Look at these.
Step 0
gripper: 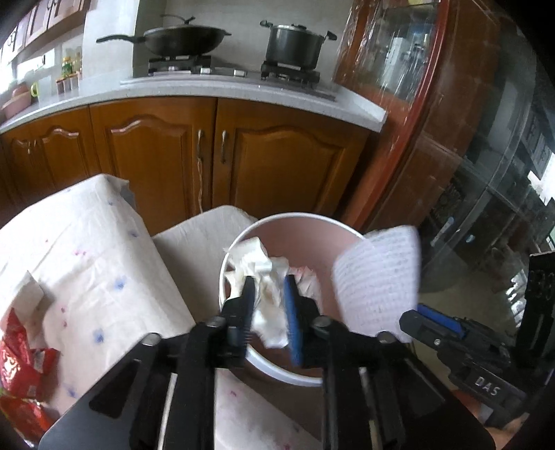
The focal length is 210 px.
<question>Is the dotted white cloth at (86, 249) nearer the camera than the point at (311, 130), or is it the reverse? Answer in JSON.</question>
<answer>{"estimate": "dotted white cloth at (86, 249)"}</answer>
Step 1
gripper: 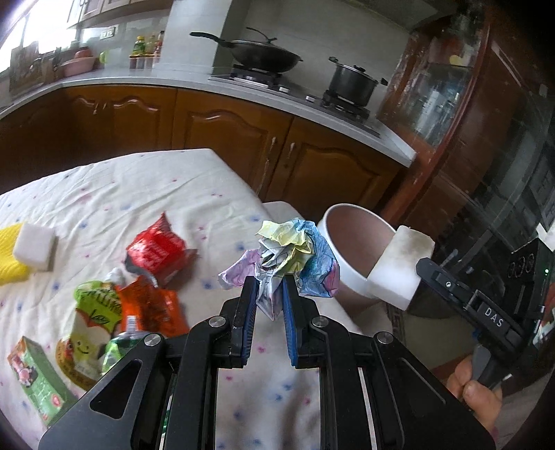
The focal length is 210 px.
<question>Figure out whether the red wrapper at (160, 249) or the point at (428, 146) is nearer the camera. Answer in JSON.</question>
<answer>{"estimate": "red wrapper at (160, 249)"}</answer>
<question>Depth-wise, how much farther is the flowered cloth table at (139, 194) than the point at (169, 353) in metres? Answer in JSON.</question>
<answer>{"estimate_m": 0.236}</answer>
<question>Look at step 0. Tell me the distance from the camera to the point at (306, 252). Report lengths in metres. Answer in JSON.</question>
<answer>{"estimate_m": 0.312}</answer>
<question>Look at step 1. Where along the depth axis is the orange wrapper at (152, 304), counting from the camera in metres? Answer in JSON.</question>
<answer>{"estimate_m": 0.155}</answer>
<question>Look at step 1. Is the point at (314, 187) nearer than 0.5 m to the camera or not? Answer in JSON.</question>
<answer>{"estimate": false}</answer>
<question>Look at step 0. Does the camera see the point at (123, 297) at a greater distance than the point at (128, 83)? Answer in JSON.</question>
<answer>{"estimate": false}</answer>
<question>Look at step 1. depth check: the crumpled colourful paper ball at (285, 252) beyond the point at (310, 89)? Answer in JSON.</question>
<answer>{"estimate": false}</answer>
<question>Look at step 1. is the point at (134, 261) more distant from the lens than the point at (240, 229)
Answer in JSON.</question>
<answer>{"estimate": false}</answer>
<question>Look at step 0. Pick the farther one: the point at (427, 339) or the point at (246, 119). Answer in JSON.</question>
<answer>{"estimate": "point at (246, 119)"}</answer>
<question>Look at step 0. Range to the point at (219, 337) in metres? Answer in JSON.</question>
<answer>{"estimate_m": 0.076}</answer>
